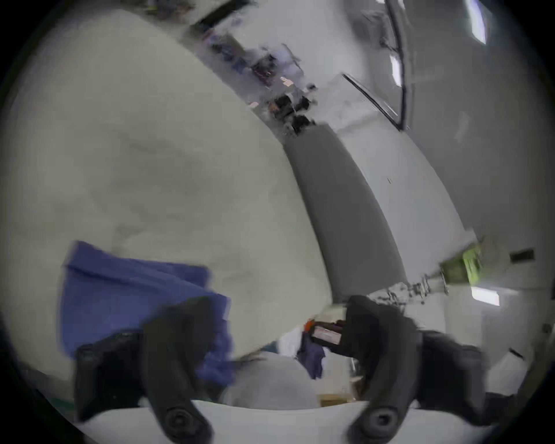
Q1. Say which is nearer to the lens: the point at x=323, y=98 or the point at x=177, y=268.
a: the point at x=323, y=98
b: the point at x=177, y=268
A1. b

Q2. Check whether the distance from the camera to the point at x=357, y=127 exceeds 3.6 meters.
a: Yes
b: No
A2. a

Q3. How much is the distance from the point at x=391, y=97 to the point at x=196, y=220?
a: 8.94 meters
b: 34.74 meters
c: 4.54 meters
d: 17.63 meters
A3. a

Q4. Depth estimate for the point at x=391, y=97, please.
a: 4.79 meters
b: 2.67 meters
A4. a

Q5. Not the pixel distance, the real one: how far is the point at x=357, y=127 from the point at x=305, y=123?
a: 6.71 meters
b: 23.51 meters
c: 12.56 meters
d: 3.58 meters
A5. d

